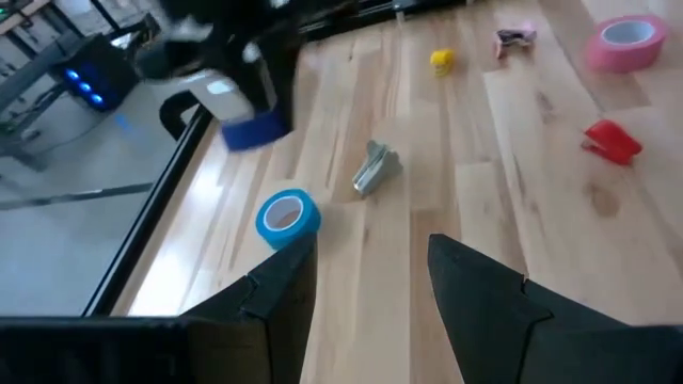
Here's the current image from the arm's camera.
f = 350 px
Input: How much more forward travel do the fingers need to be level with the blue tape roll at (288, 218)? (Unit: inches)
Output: I'd say 8.5 in.
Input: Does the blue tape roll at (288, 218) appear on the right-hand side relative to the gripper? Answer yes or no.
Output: no
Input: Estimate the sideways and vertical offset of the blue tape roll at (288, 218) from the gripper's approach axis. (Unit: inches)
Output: Move 2.6 in to the left and 3.2 in down.
